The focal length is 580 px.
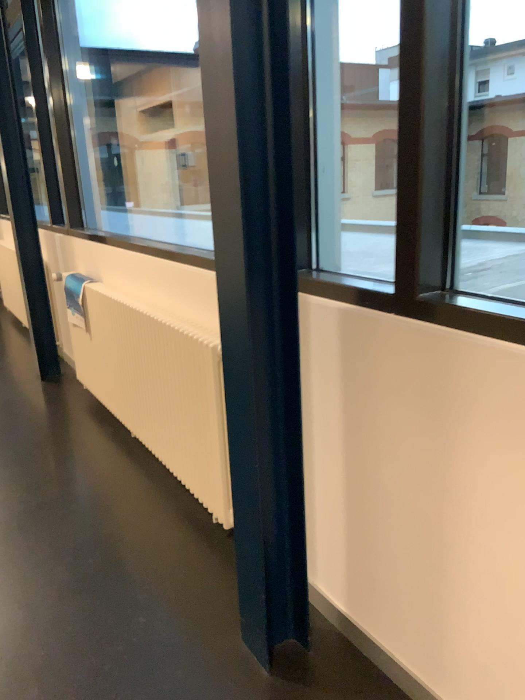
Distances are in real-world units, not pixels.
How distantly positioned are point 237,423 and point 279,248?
1.59 ft

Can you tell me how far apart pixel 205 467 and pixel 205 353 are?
0.51 meters

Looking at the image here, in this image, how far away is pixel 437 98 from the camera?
49.1 inches

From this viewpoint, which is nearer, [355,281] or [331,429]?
[355,281]

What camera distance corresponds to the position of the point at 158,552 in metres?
2.25

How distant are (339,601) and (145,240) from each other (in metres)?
1.90

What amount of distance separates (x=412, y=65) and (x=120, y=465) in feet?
7.71

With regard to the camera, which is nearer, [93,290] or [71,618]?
[71,618]

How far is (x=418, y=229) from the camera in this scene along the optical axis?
134 centimetres

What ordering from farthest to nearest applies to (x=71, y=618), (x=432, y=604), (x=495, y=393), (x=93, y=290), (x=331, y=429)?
(x=93, y=290) > (x=71, y=618) > (x=331, y=429) > (x=432, y=604) > (x=495, y=393)

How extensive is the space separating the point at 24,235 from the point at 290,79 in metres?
3.28

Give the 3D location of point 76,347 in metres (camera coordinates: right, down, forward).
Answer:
(-1.27, 0.03, 4.00)

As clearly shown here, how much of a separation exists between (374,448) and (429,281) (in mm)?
482

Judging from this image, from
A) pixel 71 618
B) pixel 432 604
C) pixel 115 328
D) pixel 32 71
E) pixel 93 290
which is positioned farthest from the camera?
pixel 32 71

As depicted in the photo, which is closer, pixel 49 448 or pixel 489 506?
pixel 489 506

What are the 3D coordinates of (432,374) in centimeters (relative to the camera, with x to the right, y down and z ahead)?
(39, 7, 133)

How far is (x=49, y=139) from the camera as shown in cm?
407

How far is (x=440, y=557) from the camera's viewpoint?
4.68ft

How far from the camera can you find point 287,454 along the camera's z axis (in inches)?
64.9

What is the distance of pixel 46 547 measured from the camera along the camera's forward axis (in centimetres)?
232

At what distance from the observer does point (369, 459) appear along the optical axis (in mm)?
1600

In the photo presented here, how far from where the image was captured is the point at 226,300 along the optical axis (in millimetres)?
1441

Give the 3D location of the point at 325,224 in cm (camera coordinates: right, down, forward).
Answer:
(20, -36, 179)
